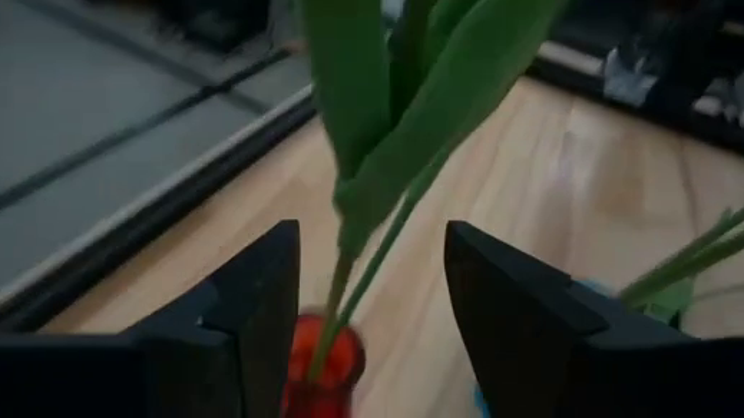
To widen the gripper's gap from the red vase at x=310, y=397, is a move to the left or to the right needed? right
Which sideways move, left or right, gets the gripper away from the stem at x=647, y=284? left
With the red vase at x=310, y=397 as the fixed target, is the stem at x=647, y=284 moved down or up in the image? down
